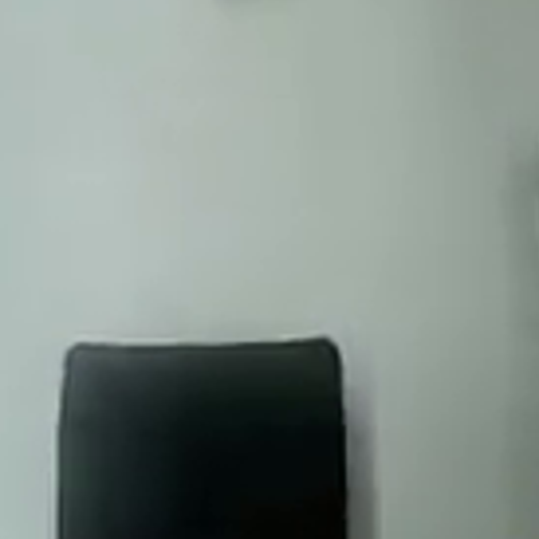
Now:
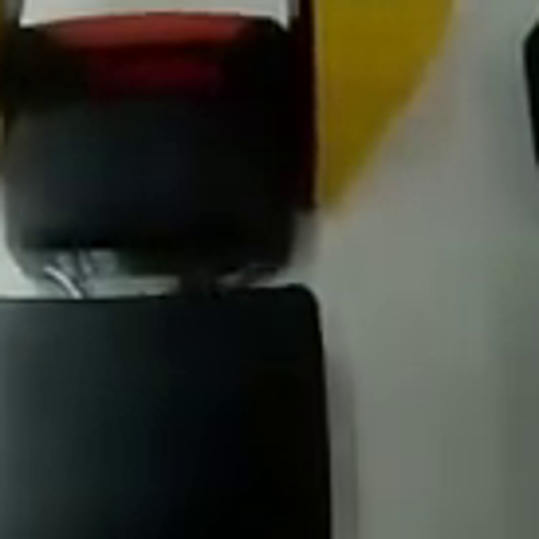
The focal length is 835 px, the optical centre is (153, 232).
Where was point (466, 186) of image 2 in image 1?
[491, 258]
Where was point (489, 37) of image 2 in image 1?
[519, 126]
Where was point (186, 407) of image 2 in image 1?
[247, 429]
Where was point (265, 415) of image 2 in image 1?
[309, 437]
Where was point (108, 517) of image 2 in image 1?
[180, 513]
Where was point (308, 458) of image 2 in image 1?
[342, 474]
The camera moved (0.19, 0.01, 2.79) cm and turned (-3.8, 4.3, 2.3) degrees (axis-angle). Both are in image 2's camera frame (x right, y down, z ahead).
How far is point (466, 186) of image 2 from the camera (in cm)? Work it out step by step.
In image 1: (491, 258)
Lens distortion: too large to triangulate
Depth by eye ≈ 15.0 cm
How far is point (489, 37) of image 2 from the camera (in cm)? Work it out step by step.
In image 1: (519, 126)
Lens distortion: too large to triangulate
Depth by eye ≈ 16.3 cm
